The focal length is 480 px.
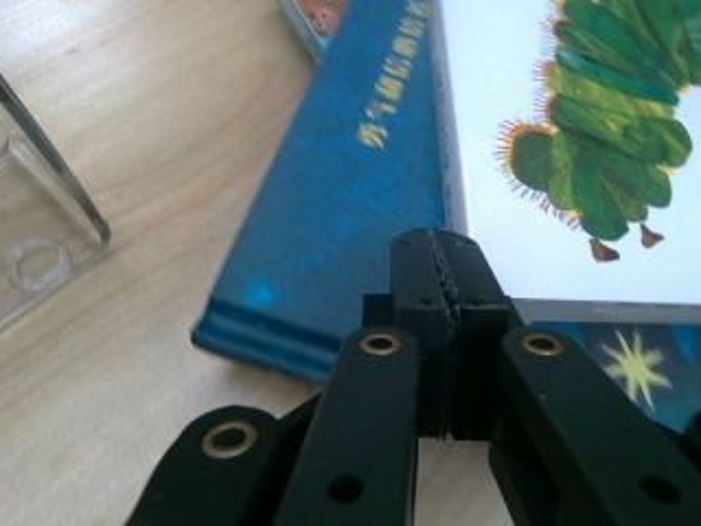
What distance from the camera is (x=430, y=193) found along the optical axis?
124mm

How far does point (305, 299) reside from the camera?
110 millimetres

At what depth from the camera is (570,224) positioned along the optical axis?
0.108 m

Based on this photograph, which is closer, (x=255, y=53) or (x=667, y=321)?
(x=667, y=321)

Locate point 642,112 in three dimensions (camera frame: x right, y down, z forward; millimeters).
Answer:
(81, -41, 125)

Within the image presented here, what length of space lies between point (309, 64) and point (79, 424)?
0.449 ft

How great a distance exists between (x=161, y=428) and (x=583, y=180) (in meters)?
0.123

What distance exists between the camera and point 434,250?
0.094 meters

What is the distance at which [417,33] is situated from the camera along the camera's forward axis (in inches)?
5.85

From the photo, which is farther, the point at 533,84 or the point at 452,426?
the point at 533,84

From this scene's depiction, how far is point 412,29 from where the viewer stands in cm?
14.9

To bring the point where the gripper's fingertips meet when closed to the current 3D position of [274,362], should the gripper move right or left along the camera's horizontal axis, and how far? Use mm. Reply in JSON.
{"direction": "left", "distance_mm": 34}

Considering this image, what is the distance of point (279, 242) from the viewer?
11.5 centimetres

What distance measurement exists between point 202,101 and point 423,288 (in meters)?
0.121

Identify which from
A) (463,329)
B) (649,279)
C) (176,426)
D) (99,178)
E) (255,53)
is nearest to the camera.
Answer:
(463,329)

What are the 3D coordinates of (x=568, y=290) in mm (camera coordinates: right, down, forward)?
(48, 6, 101)

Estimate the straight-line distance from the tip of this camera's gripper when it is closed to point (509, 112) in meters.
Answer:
0.050

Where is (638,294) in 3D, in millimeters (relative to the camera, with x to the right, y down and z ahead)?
(64, 7, 101)

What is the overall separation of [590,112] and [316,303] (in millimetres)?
89

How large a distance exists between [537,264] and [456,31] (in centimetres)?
7.7

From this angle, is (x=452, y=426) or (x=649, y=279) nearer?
(x=452, y=426)

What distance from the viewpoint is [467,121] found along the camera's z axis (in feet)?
0.398

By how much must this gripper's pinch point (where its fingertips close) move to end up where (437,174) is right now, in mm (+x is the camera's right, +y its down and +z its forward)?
(6, -26, 16)

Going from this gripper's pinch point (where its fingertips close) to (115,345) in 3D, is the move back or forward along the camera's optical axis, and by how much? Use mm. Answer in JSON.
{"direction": "forward", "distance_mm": 20}

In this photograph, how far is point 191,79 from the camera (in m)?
0.170

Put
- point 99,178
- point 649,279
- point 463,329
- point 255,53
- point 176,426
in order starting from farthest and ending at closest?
point 255,53 → point 99,178 → point 176,426 → point 649,279 → point 463,329

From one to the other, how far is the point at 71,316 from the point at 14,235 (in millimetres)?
31
